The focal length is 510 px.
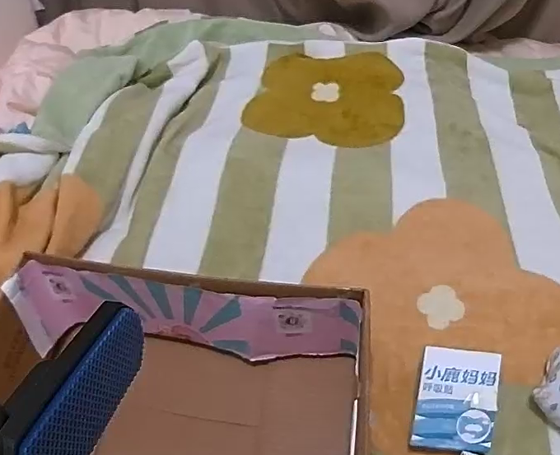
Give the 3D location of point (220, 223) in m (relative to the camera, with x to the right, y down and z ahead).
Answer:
(-0.069, -0.004, 0.586)

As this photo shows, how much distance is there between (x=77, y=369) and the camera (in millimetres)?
91

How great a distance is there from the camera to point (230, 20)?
3.001 ft

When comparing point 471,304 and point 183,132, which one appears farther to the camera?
point 183,132

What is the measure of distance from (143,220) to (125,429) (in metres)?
0.264

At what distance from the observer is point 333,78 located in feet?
2.576

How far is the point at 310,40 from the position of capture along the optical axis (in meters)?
0.875

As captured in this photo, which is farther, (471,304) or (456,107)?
(456,107)

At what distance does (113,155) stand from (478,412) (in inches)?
20.56

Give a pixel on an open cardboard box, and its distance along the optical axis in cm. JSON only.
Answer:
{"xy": [226, 426], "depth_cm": 40.6}

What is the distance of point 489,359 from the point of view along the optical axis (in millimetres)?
381

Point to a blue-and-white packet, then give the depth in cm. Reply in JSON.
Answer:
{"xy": [457, 399], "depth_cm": 37.3}

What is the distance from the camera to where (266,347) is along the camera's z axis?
1.394 ft

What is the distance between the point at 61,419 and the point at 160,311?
1.180ft

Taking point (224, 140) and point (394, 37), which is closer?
point (224, 140)

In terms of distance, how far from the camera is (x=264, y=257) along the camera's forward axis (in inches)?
21.68

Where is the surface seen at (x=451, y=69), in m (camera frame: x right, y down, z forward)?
(0.283, -0.262, 0.779)

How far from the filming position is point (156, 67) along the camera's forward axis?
833 millimetres

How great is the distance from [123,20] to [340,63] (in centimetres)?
48.5
